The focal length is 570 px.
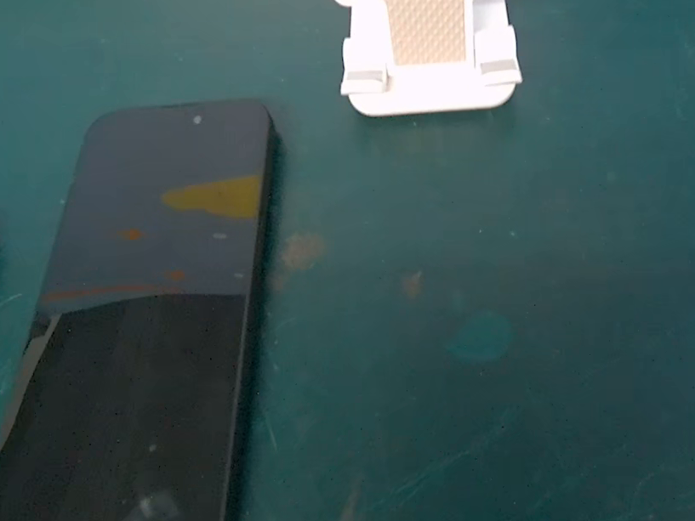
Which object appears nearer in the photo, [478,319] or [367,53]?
[478,319]

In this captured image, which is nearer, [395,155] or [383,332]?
[383,332]

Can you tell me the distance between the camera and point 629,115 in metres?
0.201

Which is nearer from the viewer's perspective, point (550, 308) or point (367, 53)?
point (550, 308)

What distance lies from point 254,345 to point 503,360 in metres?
0.080

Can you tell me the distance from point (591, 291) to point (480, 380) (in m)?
0.046

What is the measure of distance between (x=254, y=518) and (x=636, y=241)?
0.467 ft

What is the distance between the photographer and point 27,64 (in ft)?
0.878

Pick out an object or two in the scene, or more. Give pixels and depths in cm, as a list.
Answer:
- black phone (149,332): 20.0 cm

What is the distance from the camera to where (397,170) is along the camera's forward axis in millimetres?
212

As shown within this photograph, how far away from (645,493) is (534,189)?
0.316 feet

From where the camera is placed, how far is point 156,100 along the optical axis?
247 millimetres

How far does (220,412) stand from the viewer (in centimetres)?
18.6

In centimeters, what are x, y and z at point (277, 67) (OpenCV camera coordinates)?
(-2.7, -7.7, 24.2)

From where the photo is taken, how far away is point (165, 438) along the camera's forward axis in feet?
0.611

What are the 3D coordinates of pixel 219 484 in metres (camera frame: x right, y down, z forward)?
(-0.033, 0.058, 0.178)

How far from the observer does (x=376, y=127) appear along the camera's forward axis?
0.725ft

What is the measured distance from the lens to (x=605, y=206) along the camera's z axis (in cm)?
18.9
